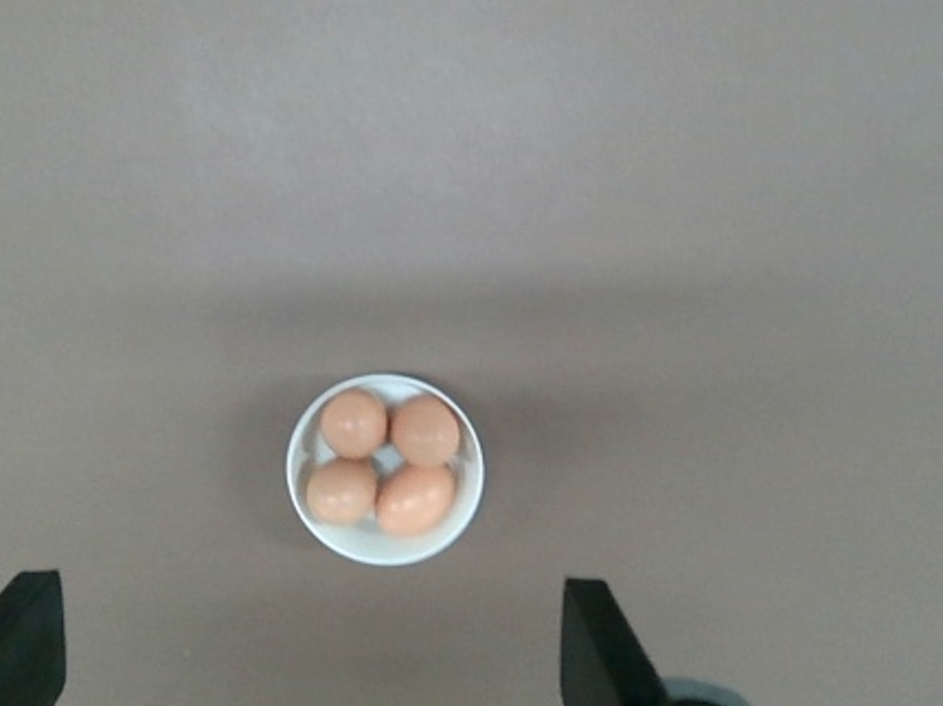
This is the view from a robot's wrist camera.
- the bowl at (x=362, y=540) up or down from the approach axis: down
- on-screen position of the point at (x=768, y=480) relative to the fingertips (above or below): above
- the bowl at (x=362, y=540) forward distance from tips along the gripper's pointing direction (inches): 13.7
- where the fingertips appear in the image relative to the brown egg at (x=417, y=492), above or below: below
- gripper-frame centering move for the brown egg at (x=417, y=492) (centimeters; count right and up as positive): [3.9, -10.6]
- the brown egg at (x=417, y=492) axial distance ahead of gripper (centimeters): 34.3
